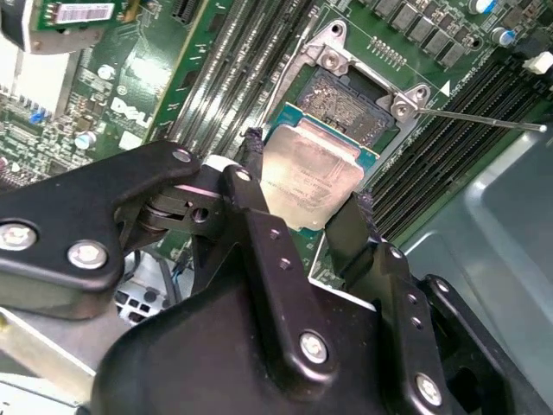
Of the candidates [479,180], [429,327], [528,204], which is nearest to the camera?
[429,327]

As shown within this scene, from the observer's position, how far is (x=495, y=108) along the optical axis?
180 millimetres

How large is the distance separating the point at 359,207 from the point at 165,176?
3.21 inches

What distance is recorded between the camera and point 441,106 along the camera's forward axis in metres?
0.18

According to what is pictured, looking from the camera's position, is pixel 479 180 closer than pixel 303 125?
No

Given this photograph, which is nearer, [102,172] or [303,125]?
[102,172]

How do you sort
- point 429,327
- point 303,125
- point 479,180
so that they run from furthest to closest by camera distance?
point 479,180
point 303,125
point 429,327

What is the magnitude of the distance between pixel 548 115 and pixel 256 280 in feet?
0.64

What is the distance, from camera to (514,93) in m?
0.17

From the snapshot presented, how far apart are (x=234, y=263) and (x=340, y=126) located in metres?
0.13

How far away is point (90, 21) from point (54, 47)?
17mm

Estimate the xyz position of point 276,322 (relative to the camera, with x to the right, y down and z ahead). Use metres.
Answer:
(0.000, 0.022, 0.063)

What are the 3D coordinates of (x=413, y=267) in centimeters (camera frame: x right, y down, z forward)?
(8.9, 4.0, 21.9)

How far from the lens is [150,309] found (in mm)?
287

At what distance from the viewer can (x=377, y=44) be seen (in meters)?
0.17

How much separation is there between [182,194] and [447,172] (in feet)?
0.55

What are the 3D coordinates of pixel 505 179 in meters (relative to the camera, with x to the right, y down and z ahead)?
(0.130, -0.015, 0.192)

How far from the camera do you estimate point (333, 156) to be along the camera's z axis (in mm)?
138

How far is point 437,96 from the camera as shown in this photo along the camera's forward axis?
0.18 meters

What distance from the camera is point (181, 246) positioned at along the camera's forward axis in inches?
9.81

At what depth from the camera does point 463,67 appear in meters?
0.17

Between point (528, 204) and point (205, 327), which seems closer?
point (205, 327)

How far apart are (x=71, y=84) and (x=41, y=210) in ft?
0.51
